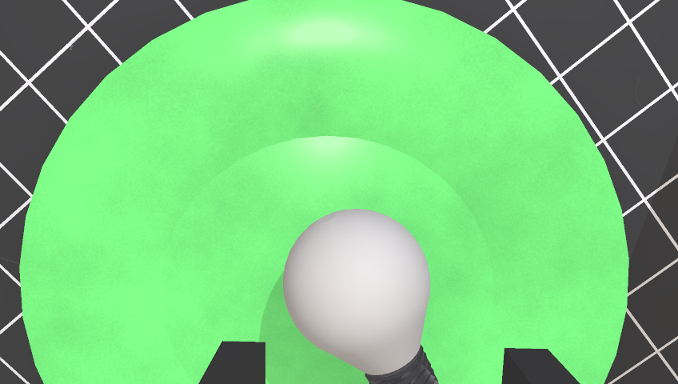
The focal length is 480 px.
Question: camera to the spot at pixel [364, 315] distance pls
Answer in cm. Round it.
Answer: 15

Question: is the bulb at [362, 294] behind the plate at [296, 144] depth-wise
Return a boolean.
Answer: False

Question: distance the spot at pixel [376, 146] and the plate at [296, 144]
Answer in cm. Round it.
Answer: 3

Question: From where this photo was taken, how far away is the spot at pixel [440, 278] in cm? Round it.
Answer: 21

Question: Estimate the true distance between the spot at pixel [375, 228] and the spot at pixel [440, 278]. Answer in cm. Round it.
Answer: 6

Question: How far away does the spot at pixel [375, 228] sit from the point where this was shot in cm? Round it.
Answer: 16

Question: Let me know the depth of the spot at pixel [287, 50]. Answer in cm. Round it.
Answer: 18

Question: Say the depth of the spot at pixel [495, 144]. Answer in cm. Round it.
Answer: 19

